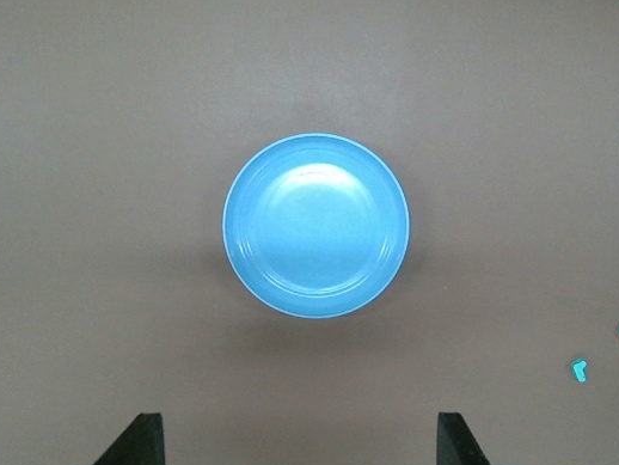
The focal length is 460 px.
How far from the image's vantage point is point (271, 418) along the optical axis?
54.6 centimetres

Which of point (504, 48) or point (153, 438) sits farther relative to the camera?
point (504, 48)

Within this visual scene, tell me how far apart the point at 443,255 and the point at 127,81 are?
1.274 ft

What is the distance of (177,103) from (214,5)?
0.106m

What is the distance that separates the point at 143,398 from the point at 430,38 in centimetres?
51.6

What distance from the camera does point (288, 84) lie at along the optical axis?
49.4 centimetres

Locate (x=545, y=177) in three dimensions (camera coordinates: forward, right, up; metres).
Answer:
(0.500, 0.261, 0.061)

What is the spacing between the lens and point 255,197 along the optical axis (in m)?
0.505

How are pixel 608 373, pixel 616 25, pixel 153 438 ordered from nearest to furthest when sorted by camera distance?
pixel 153 438 → pixel 616 25 → pixel 608 373

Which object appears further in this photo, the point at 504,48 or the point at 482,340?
the point at 482,340

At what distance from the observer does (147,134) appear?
19.85 inches

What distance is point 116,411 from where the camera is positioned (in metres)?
0.549

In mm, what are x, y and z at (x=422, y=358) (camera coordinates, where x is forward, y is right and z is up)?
(532, 132, -147)

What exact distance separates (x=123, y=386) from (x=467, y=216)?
442mm

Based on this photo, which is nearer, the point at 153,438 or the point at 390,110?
the point at 153,438

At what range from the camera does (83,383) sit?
0.545m

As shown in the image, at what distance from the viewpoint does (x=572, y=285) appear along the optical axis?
516mm

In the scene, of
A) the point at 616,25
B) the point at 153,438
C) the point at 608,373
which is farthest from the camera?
the point at 608,373

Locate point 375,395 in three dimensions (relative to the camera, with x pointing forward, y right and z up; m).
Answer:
(0.539, 0.079, -0.193)

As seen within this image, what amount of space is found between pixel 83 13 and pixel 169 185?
0.192m

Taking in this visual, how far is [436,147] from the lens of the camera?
0.499 metres

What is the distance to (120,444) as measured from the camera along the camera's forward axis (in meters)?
0.129

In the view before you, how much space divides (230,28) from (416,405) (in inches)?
18.51
